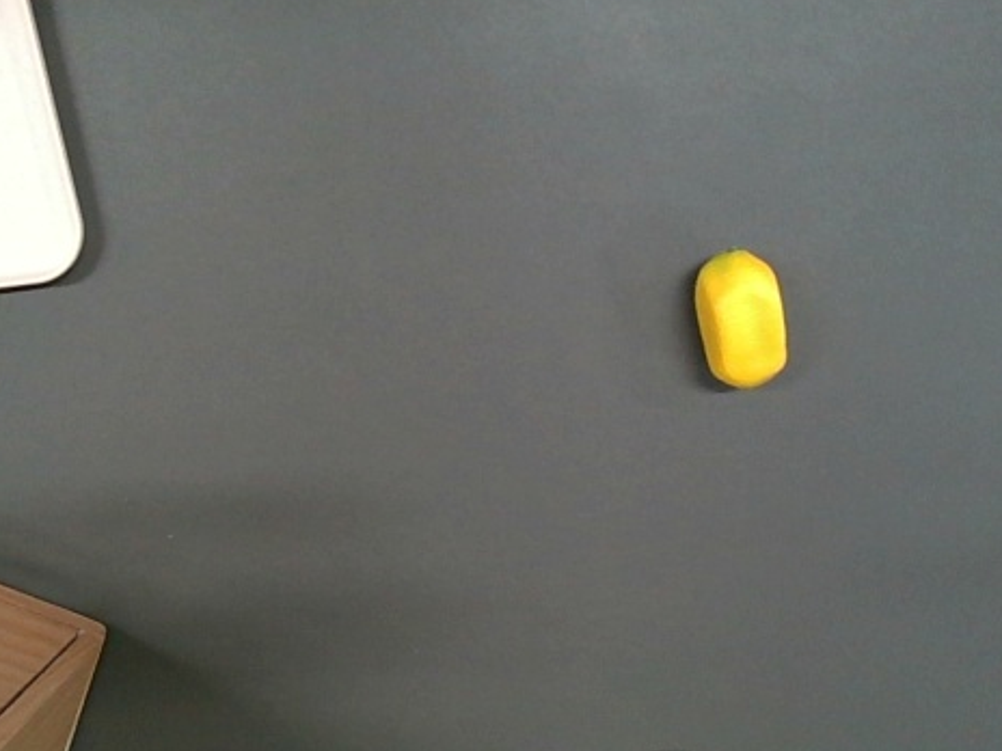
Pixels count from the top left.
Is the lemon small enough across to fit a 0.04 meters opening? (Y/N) N
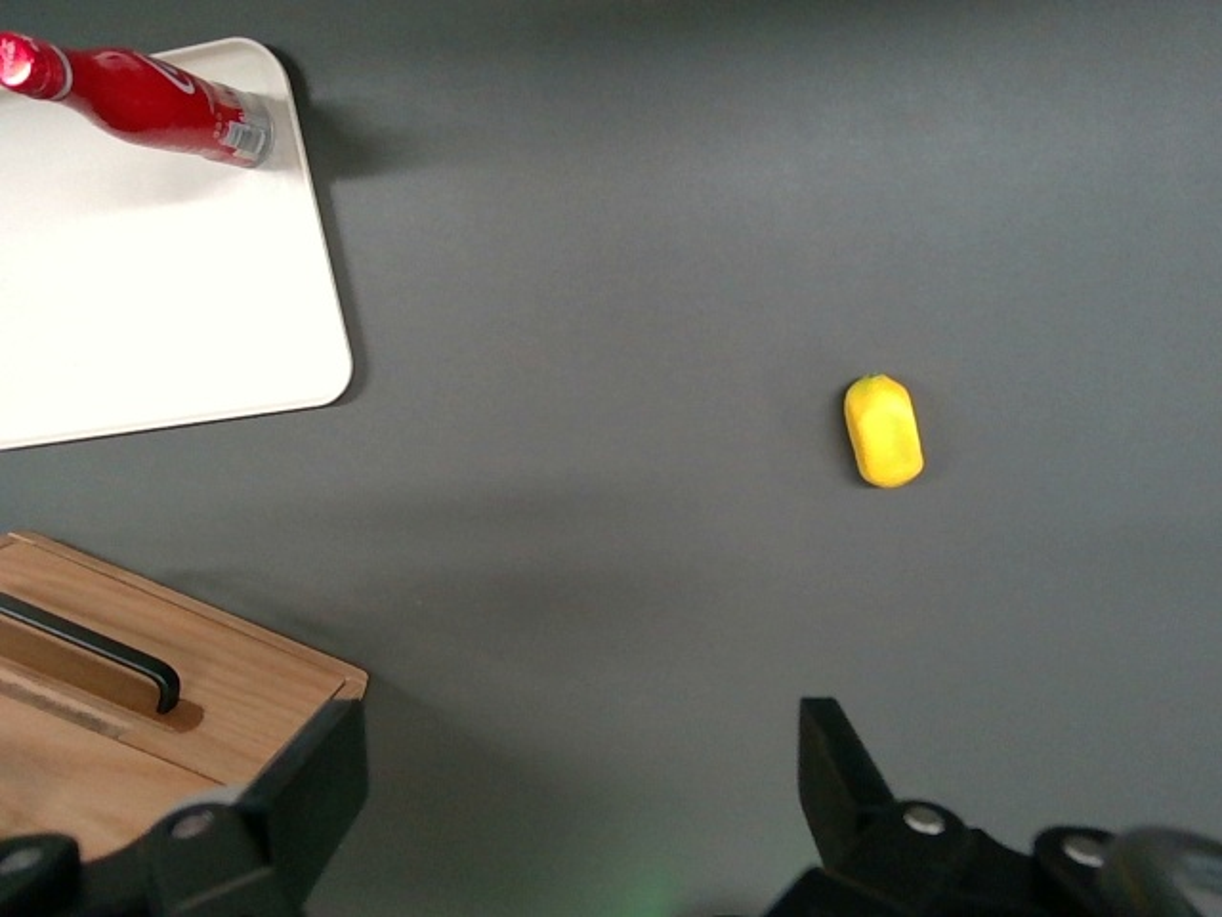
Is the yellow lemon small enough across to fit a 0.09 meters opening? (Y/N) Y
